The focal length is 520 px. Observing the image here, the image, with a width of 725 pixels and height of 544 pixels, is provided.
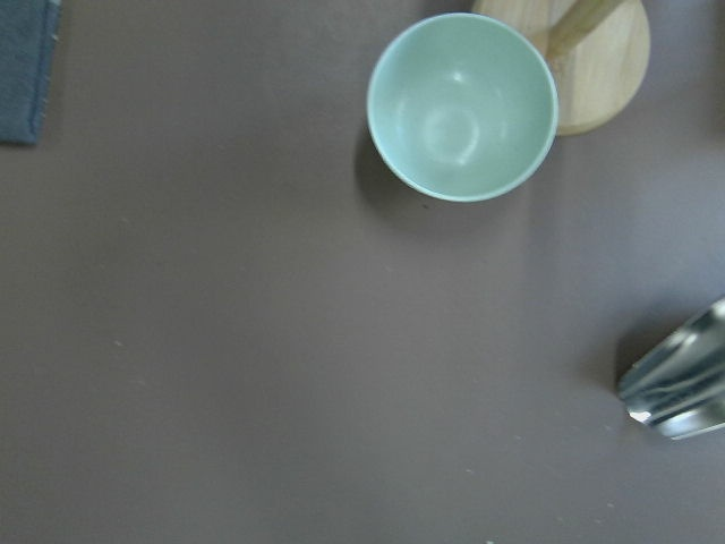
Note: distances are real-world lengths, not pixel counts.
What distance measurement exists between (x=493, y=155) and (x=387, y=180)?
0.084 metres

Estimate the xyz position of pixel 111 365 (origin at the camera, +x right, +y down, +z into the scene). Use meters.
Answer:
(-0.194, 0.073, 0.402)

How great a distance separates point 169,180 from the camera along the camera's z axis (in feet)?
1.341

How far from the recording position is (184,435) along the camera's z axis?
1.326 ft

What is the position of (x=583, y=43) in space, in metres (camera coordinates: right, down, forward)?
(0.177, -0.183, 0.421)

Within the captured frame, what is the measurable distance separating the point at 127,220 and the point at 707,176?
0.474 meters

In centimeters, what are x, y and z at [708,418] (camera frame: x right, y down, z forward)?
(27.1, 11.7, 41.1)

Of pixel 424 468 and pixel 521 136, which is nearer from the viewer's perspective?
pixel 521 136

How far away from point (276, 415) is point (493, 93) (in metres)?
0.302

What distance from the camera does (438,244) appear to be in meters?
0.421

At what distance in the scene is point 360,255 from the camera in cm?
41.7

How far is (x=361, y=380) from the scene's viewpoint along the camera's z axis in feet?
1.359

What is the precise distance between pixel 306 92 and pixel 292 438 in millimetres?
273

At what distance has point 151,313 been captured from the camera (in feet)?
1.329

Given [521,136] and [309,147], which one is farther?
[309,147]

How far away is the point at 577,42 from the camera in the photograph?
39.9 centimetres

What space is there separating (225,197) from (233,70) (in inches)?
3.98

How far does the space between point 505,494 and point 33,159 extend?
1.491 feet

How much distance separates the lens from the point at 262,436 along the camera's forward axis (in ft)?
1.339

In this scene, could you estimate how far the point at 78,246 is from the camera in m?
0.403
